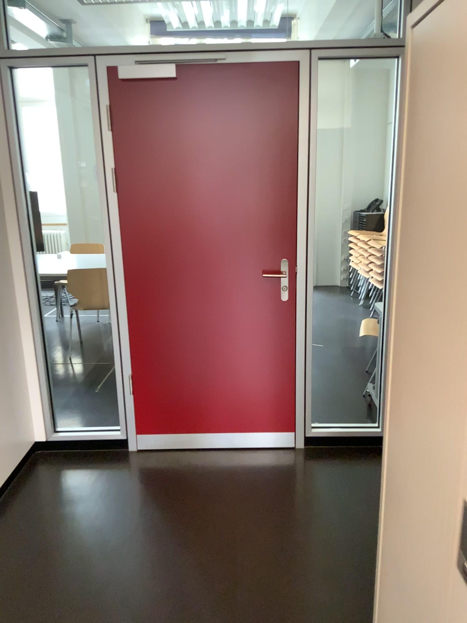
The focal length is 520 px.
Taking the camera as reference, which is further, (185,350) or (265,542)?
(185,350)

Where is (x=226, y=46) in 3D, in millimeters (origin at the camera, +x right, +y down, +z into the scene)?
(-30, -1250, 2496)

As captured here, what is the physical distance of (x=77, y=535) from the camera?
2332 mm

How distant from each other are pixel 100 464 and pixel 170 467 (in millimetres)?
403

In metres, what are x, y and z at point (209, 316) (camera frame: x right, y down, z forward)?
(-0.13, 0.06, 2.84)

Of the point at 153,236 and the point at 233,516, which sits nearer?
the point at 233,516

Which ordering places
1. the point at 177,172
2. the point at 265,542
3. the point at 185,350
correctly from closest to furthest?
the point at 265,542
the point at 177,172
the point at 185,350

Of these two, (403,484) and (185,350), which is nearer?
(403,484)

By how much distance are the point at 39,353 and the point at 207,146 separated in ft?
4.88

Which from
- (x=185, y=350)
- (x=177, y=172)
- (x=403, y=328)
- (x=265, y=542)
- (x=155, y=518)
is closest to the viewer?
(x=403, y=328)

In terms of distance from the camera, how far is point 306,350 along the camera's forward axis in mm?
2811

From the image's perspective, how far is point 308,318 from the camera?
280cm

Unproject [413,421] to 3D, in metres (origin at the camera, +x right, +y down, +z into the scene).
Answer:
(0.39, 0.25, 1.10)

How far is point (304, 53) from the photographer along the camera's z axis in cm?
250

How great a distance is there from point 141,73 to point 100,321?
247 cm

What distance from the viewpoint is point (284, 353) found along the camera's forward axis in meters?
2.88

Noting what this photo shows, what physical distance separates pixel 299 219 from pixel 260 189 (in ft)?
0.83

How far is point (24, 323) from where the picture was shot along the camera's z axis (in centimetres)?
284

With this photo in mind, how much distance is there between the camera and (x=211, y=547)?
2.25 metres

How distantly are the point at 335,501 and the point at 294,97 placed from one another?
200cm

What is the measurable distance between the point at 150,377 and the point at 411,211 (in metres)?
2.11

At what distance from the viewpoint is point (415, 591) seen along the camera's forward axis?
42.7 inches

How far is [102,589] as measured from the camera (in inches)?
79.9
